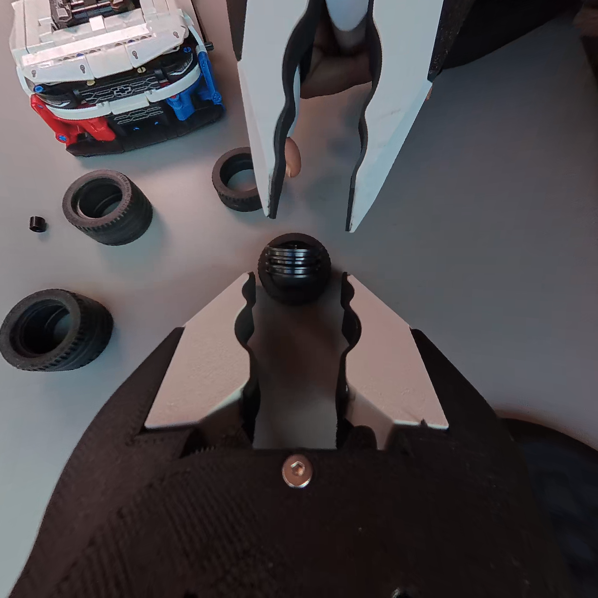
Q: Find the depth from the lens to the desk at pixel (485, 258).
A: about 6.2 inches
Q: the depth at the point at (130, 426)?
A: about 2.4 inches
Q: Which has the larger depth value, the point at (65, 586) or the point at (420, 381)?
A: the point at (420, 381)
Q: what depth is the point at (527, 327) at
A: about 5.7 inches
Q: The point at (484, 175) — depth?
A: about 6.9 inches
